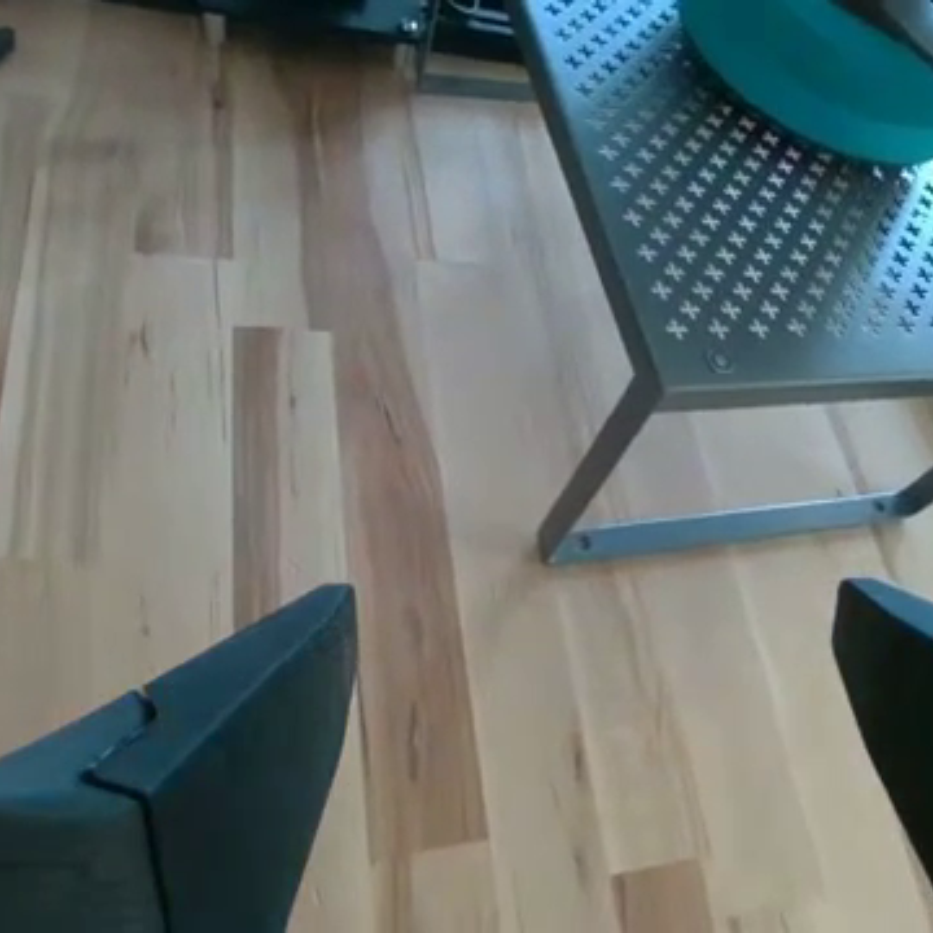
Compute the distance along the gripper's forward axis from the finger tips to the grey perforated metal stand located at (822, 281). 213 mm
State whether the grey perforated metal stand located at (822, 281) appears left or right of the gripper. Right
How much should the hand move up or down, in its own frame, to line up with the grey perforated metal stand located at (822, 281)? Up 12 mm
